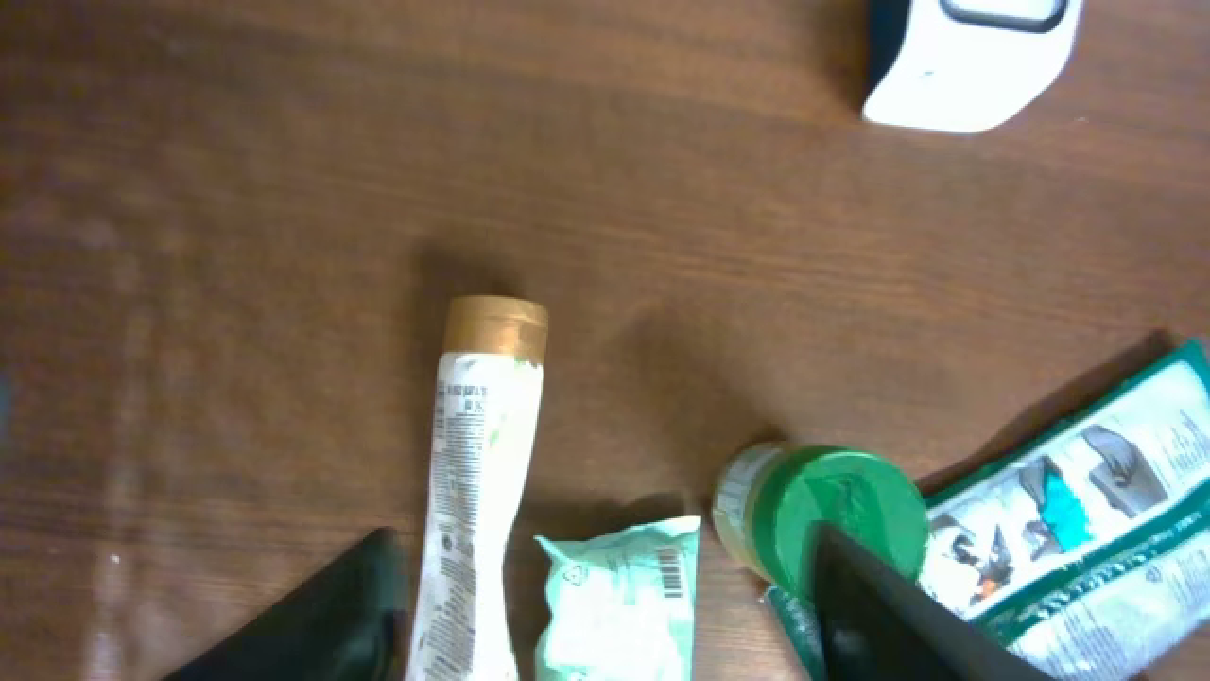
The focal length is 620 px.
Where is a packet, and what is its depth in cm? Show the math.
Location: (624, 576)
Edge pixels: (547, 598), (694, 598)
Apparent size = 694 - 547 = 147 px
Real size ≈ 6.8 cm
Depth = focal length × real size / apparent size = 620 × 6.8 / 147 = 28.7 cm
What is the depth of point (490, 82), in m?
0.338
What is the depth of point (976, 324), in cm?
35.8
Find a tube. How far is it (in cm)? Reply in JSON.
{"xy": [488, 369], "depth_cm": 27.0}
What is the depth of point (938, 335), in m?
0.353
